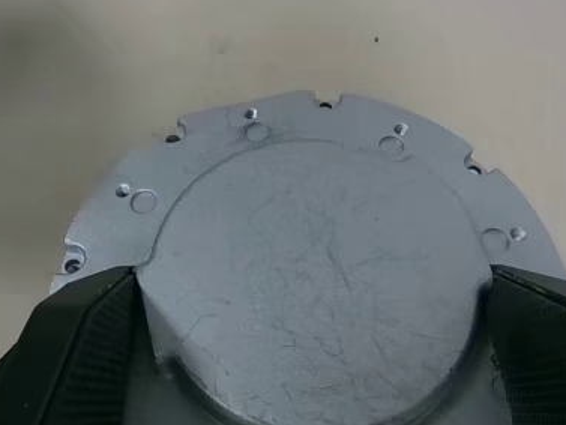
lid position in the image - <308, 268>
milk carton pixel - no milk carton visible
